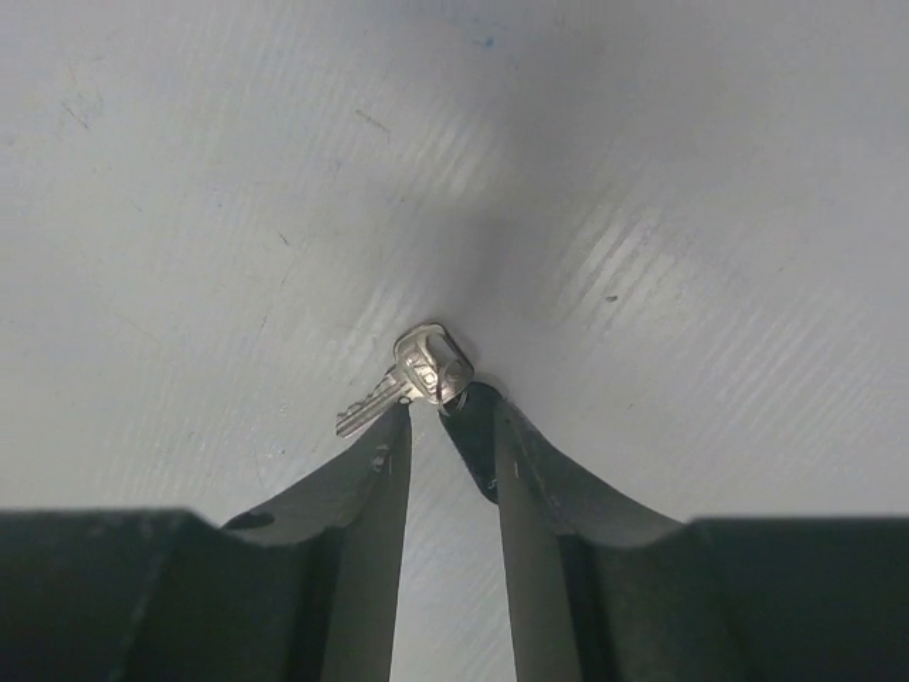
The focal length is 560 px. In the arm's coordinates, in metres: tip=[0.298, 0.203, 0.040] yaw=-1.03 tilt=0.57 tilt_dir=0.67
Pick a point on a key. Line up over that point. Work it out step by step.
Key: at (431, 370)
Spot straight below the gripper: (458, 380)
Offset right in the image ~ -0.009 m
Offset up in the image ~ 0.003 m
Image right, in the arm's axes = (cos(yaw), sin(yaw)) = (cos(-1.03), sin(-1.03)) = (0.515, -0.857)
Image up, in the arm's axes = (-sin(yaw), cos(yaw)) = (0.857, 0.515)
Move = offset right * image right + offset up * image up = -0.009 * (0.515, -0.857) + 0.003 * (0.857, 0.515) = (-0.002, 0.009) m
Target = tip + move = (0.298, 0.203) + (-0.002, 0.009) = (0.296, 0.212) m
Length of the move = sqrt((-0.002)**2 + 0.009**2) = 0.009 m
Lined up before moving (within 0.02 m)? 0.009 < 0.02, so yes
